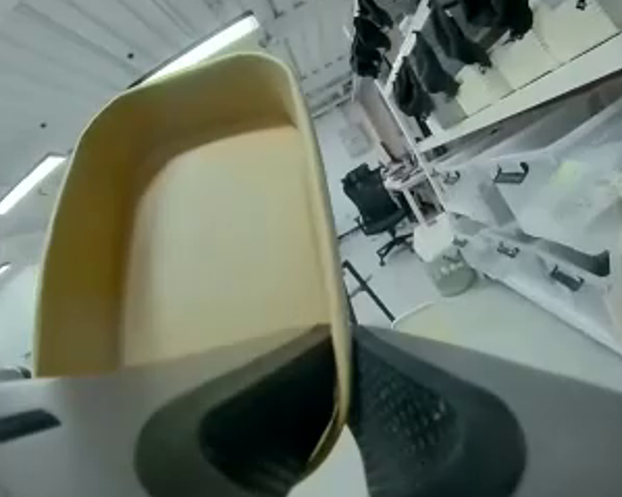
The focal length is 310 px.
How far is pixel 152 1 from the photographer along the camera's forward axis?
1745 mm

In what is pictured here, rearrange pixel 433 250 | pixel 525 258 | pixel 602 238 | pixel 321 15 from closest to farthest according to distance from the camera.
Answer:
pixel 602 238 < pixel 525 258 < pixel 433 250 < pixel 321 15

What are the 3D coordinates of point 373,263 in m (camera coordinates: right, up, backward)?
(0.785, -0.198, -3.982)

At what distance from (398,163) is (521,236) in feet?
11.439

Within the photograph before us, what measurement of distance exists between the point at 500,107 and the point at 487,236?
88.3 cm

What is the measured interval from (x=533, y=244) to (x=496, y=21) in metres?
0.910

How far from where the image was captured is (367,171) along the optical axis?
397.0cm

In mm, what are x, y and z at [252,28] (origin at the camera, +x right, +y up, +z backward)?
(-509, 1736, -2098)

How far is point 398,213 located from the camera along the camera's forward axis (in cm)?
365.2

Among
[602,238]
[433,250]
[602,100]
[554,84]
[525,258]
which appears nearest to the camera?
[554,84]

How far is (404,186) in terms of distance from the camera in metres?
3.107

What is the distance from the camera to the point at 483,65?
0.708m

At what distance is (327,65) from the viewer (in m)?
4.491

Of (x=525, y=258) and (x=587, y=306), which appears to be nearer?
(x=587, y=306)

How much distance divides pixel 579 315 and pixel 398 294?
5.896ft

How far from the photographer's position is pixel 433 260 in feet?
6.717

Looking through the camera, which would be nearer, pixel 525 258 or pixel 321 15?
pixel 525 258

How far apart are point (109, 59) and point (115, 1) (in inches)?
25.92

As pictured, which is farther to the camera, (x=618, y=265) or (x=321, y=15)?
(x=321, y=15)

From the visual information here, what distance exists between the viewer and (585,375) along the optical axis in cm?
93.4

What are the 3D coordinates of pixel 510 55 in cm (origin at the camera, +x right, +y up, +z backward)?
(54.2, 49.8, -63.5)

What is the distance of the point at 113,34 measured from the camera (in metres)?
1.868

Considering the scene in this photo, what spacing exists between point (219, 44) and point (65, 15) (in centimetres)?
117.3
